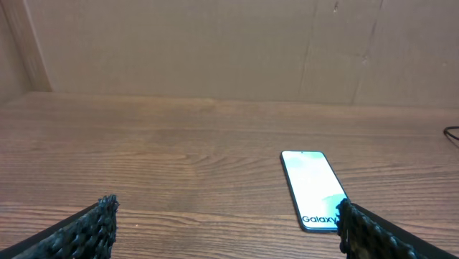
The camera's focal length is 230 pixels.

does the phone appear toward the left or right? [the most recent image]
right
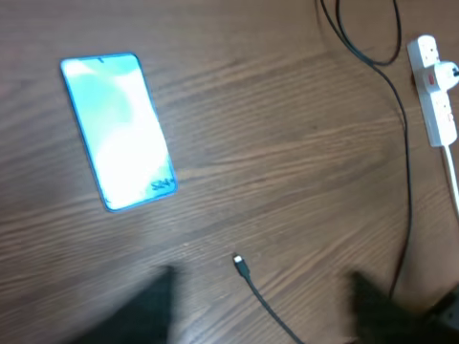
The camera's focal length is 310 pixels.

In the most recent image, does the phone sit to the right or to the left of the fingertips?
left
